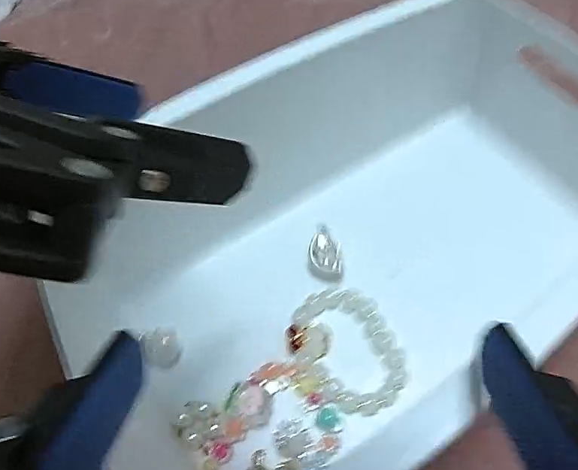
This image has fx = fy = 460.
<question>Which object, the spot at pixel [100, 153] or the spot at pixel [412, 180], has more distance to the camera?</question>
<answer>It would be the spot at pixel [412, 180].</answer>
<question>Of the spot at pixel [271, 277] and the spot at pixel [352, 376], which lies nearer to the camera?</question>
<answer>The nearer one is the spot at pixel [352, 376].</answer>
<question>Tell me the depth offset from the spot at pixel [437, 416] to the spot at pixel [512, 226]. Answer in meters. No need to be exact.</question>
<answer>Something like 0.14 metres.</answer>
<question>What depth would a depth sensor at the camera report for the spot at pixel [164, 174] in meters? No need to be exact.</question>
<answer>Looks like 0.11 metres.</answer>
